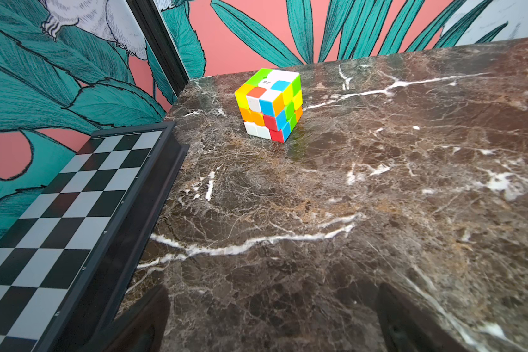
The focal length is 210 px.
Q: If the chessboard @ column 32, row 278 gets towed away from the middle of the image, which side goes first, left or right?
A) left
B) right
A: A)
Q: Would someone who claims the chessboard @ column 32, row 278 lies left of the image centre be mistaken?
A) no
B) yes
A: A)
